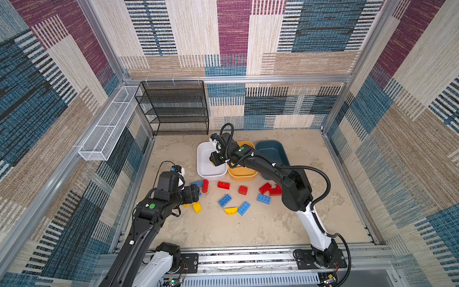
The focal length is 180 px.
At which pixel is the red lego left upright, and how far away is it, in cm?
(206, 182), 96.8 cm
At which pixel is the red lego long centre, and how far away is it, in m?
(220, 184), 0.952 m
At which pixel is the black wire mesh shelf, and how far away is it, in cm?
(171, 107), 112.2 cm
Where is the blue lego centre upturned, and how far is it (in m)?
(225, 200), 0.908 m
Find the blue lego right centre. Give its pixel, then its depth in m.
(262, 198), 0.913 m
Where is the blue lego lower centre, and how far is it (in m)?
(245, 206), 0.887 m
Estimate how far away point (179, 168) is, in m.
0.690
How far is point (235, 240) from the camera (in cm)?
81.0
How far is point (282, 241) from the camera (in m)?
0.805
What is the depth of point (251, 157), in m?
0.671
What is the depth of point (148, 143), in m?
1.242
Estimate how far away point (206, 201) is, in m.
0.924
